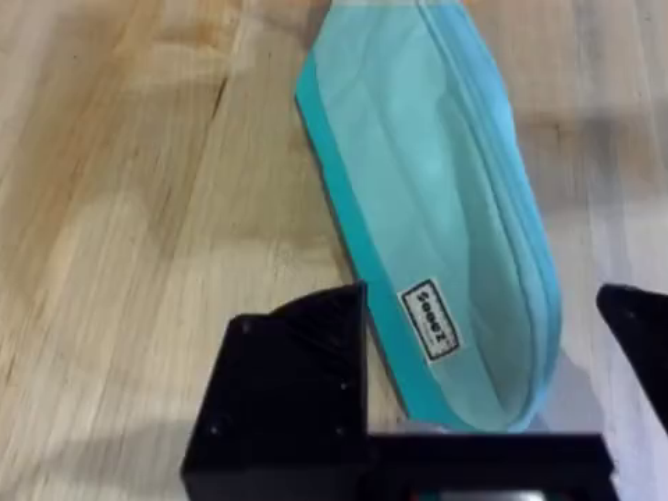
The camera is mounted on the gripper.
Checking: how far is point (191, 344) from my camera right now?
24.4 cm
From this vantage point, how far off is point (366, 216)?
22.9 cm
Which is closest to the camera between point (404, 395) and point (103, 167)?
Point (404, 395)
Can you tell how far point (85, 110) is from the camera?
29.0 cm
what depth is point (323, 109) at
25.9 cm
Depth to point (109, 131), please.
28.6 cm
